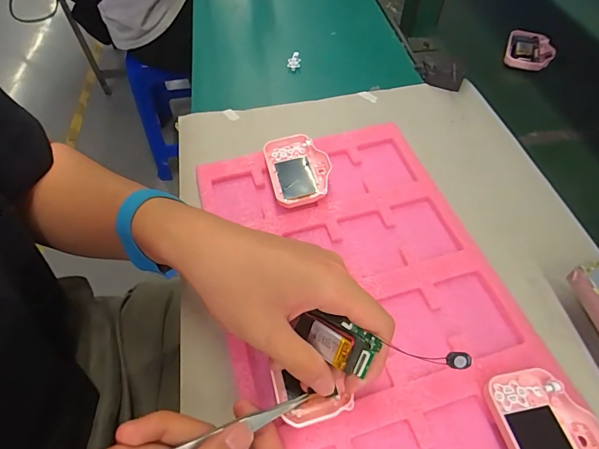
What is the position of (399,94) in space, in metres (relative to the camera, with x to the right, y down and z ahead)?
(0.129, -0.169, 0.473)

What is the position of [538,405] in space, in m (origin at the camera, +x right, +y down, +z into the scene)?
(0.165, 0.125, 0.252)

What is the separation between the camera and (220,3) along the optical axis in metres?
0.657

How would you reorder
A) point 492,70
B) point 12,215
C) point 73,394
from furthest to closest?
point 492,70 → point 73,394 → point 12,215

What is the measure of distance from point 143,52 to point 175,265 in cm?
100.1

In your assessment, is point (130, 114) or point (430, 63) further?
point (130, 114)

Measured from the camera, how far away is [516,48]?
52.4 cm

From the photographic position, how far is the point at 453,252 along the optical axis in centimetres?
32.6

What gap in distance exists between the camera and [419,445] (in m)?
0.247

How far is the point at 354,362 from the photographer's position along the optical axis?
0.228m

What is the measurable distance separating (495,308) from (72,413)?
39.2 centimetres

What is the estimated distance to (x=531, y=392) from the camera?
0.257 metres

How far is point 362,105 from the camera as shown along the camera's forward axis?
18.14 inches

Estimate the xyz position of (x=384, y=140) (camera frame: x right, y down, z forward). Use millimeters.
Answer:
(95, -93, 409)

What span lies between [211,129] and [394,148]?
220 millimetres

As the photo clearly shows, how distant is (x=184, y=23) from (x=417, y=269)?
82.4 centimetres

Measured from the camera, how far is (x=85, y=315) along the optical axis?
1.377ft

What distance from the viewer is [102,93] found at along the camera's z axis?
167.4cm

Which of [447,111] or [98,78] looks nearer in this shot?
[447,111]

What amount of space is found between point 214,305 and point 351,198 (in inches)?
7.45

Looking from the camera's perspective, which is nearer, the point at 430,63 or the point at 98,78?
the point at 430,63

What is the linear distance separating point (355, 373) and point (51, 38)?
74.39 inches

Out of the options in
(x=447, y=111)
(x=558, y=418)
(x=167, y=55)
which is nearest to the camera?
(x=558, y=418)
